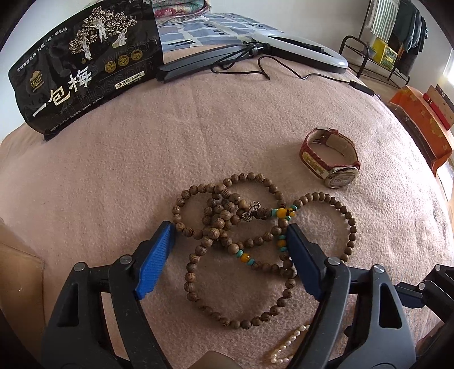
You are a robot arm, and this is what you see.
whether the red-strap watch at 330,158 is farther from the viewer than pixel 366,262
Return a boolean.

true

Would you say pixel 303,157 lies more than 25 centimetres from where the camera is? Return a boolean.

false

